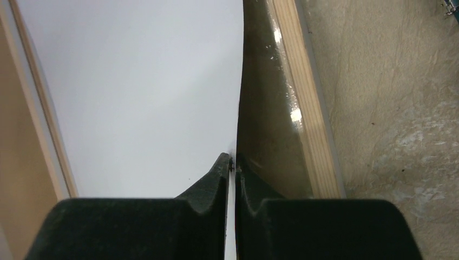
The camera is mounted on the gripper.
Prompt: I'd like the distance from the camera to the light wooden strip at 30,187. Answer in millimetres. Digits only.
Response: 371

